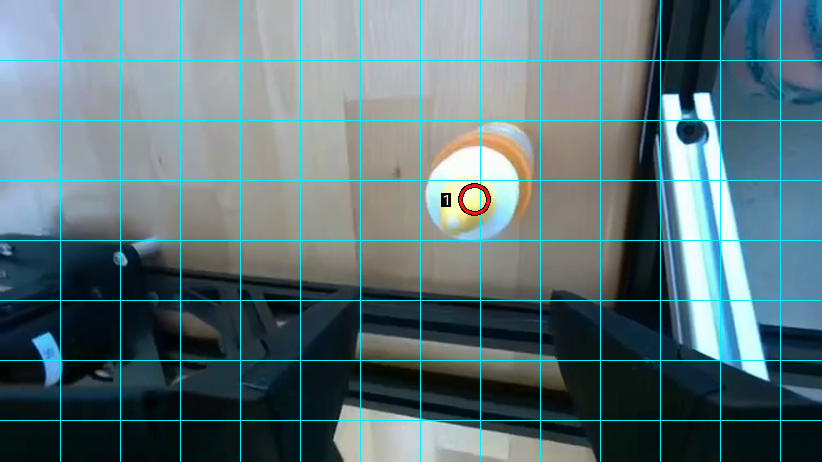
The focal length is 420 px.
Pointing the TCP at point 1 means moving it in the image up.
